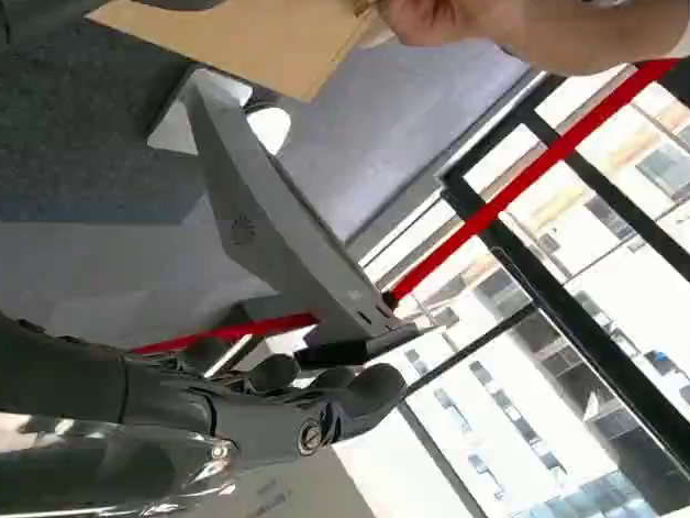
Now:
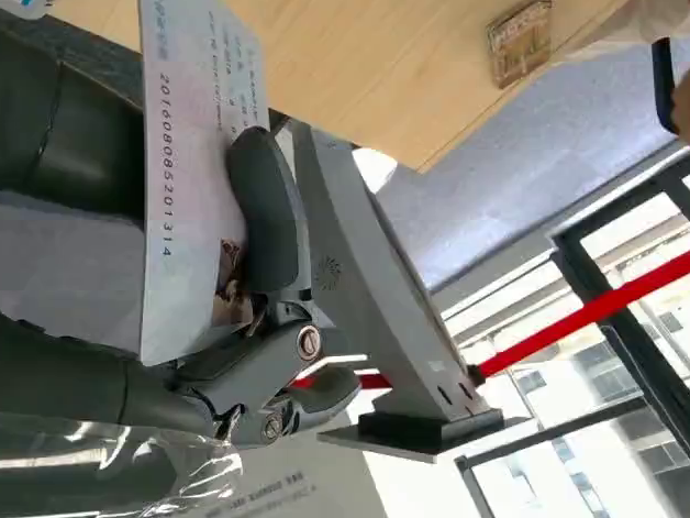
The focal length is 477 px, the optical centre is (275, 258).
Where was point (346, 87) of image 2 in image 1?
[226, 23]
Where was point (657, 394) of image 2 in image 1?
[542, 297]
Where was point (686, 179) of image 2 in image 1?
[538, 109]
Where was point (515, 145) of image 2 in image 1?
[394, 95]
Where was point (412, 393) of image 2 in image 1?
[336, 321]
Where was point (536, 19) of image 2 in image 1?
out of view
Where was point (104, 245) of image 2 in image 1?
[11, 247]
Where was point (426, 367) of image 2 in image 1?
[345, 297]
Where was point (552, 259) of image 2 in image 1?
[442, 197]
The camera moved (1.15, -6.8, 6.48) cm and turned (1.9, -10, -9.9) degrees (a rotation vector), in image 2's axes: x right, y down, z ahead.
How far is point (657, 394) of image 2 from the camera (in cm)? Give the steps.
Match in image 1: (542, 297)
Lens distortion: small
Corrected for the turn = (542, 297) rotated by (-1.9, 10, 9.9) degrees = (652, 378)
Shift in y = 378 - 394 = -16 px
Pixels from centre = 378 - 258 = 120 px
Depth = (focal length * move down - pixels from centre * move ahead) / shift = (477 * (-6.8) - 120 * 6.48) / (-16) = (-3243.6 - 777.6) / (-16) = -4021.2 / (-16) = 251.3 cm
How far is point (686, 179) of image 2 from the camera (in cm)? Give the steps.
Match in image 1: (538, 109)
Lens distortion: small
Corrected for the turn = (538, 109) rotated by (-1.9, 10, 9.9) degrees = (680, 169)
Shift in y = 169 - 179 = -10 px
Pixels from centre = 169 - 258 = -89 px
Depth = (focal length * move down - pixels from centre * move ahead) / shift = (477 * (-6.8) - (-89) * 6.48) / (-10) = (-3243.6 - (-576.72)) / (-10) = -2666.88 / (-10) = 266.7 cm
